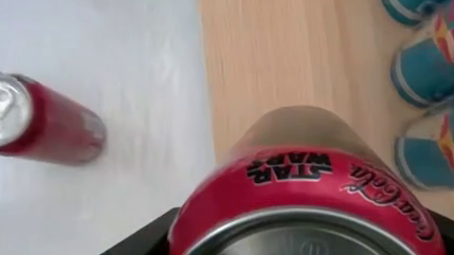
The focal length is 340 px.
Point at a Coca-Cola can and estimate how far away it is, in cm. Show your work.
Location: (25, 123)
Edges: (24, 157), (36, 82)
Span in the image = √((36 - 24)² + (157 - 82)²) = 76 px
Actual span ≈ 6.1 cm
Distance = focal length × actual span / span in the image = 340 × 6.1 / 76 = 27.3 cm
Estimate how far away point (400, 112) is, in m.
0.247
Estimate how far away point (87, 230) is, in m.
0.379
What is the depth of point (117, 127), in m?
0.391
